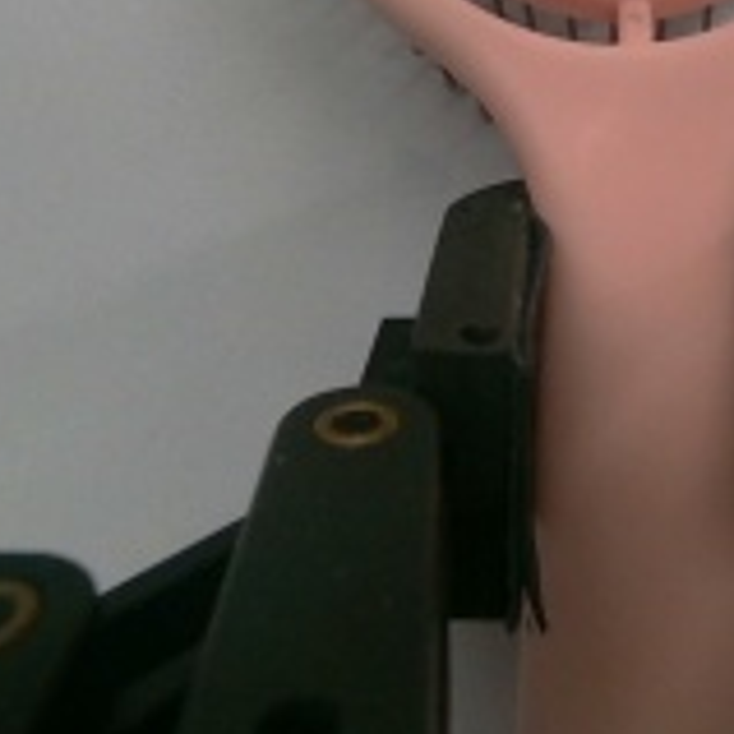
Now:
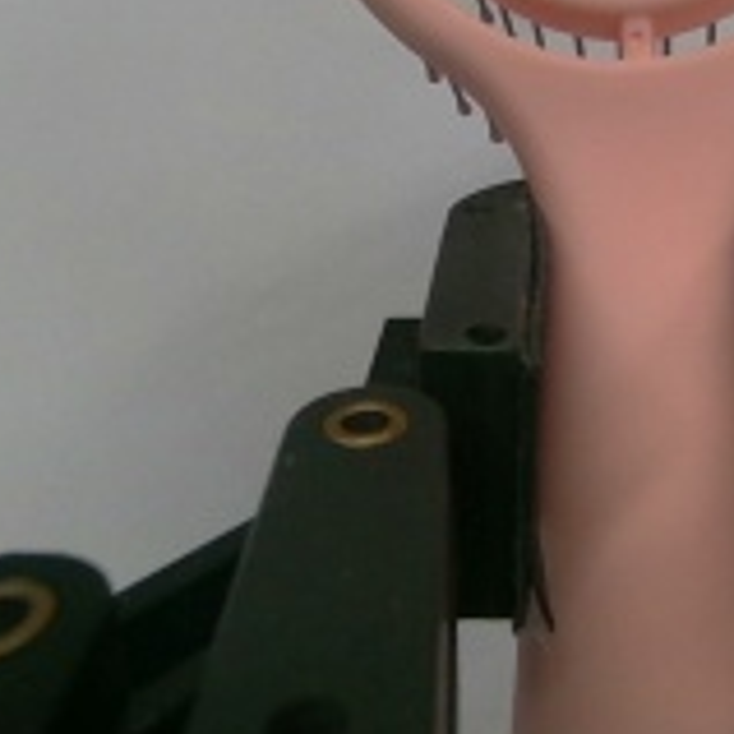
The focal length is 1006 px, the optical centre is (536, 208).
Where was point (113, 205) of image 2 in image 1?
[235, 58]
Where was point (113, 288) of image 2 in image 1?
[280, 231]
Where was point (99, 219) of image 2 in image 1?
[217, 89]
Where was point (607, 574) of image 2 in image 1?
moved
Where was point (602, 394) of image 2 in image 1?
moved
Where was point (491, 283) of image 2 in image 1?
on the gripper
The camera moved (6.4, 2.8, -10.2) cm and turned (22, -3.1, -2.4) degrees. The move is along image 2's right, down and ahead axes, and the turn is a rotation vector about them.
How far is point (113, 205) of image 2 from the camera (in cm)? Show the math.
In image 1: (235, 58)
Lens distortion: small
With the camera's turn undone = (235, 58) rotated by (-22, 3.1, 2.4) degrees = (288, 438)
Disparity in y = 438 - 205 = 233 px
Pixels from centre = 438 - 208 = 230 px
Depth = (focal length · move down - pixels from centre · move ahead) / disparity = (1006 · 2.8 - 230 · (-10.2)) / 233 = (2816.8 - (-2346)) / 233 = 5162.8 / 233 = 22.2 cm
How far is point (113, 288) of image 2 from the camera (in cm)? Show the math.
In image 1: (280, 231)
Lens distortion: small
With the camera's turn undone = (280, 231) rotated by (-22, 3.1, 2.4) degrees = (309, 627)
Disparity in y = 627 - 288 = 339 px
Pixels from centre = 627 - 208 = 419 px
Depth = (focal length · move down - pixels from centre · move ahead) / disparity = (1006 · 2.8 - 419 · (-10.2)) / 339 = (2816.8 - (-4273.8)) / 339 = 7090.6 / 339 = 20.9 cm
